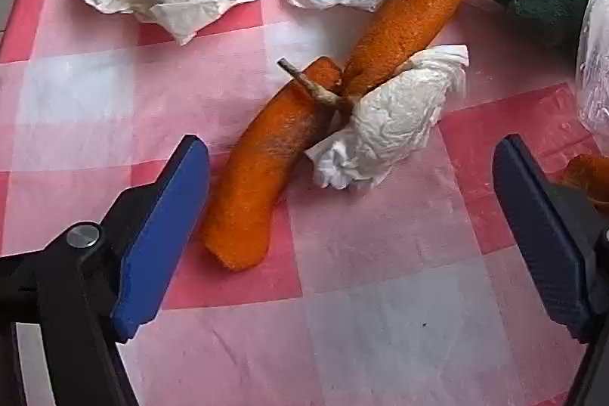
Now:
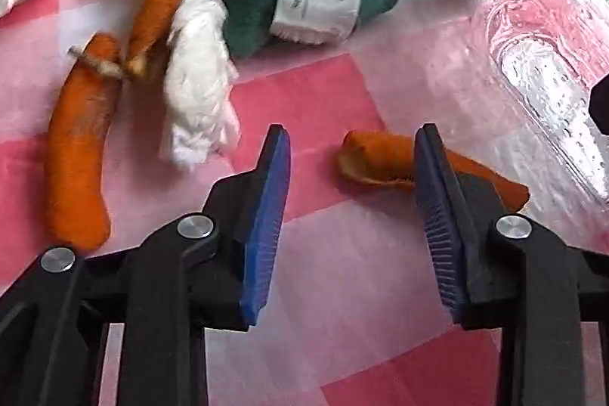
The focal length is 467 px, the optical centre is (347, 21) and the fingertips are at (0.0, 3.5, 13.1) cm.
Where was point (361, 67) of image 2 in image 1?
[576, 98]
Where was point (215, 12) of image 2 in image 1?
[452, 57]
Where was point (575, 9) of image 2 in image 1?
out of view
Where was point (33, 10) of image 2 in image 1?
[234, 21]
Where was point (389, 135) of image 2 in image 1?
[607, 159]
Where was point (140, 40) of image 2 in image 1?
[364, 72]
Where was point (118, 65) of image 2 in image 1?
[335, 93]
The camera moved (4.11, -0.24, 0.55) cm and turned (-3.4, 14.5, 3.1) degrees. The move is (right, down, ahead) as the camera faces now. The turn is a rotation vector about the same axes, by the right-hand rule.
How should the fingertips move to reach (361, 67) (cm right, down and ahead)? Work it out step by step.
In image 1: (576, 98)
Lens distortion: too large to triangulate
Depth by eye ≈ 17.8 cm
Right of the camera = (x - centre x) * depth / focal length = (361 - 347) * 17.8 / 467 = 0.5 cm
Down from the camera = (y - centre y) * depth / focal length = (67 - 21) * 17.8 / 467 = 1.8 cm
Offset = (right, down, depth) - fingertips = (0.5, 1.8, 17.8) - (0.0, 3.5, 13.1) = (0.5, -1.7, 4.7) cm
Between the fingers? no
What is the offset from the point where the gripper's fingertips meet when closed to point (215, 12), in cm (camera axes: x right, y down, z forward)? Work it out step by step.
In image 1: (452, 57)
Lens distortion: small
Corrected for the turn = (452, 57) rotated by (3.4, -14.5, -3.1) degrees = (333, 26)
Disparity in x = 333 - 215 = 118 px
Pixels from centre = 333 - 347 = -14 px
Depth = (focal length * move right - pixels from centre * move ahead) / disparity = (467 * 4.11 - (-14) * 0.55) / 118 = (1919.37 - (-7.7)) / 118 = 1927.07 / 118 = 16.3 cm
Right of the camera ≈ -4.8 cm
Down from the camera ≈ -0.3 cm
Offset = (right, down, depth) - fingertips = (-4.8, -0.3, 16.3) - (0.0, 3.5, 13.1) = (-4.8, -3.8, 3.2) cm
Between the fingers? no
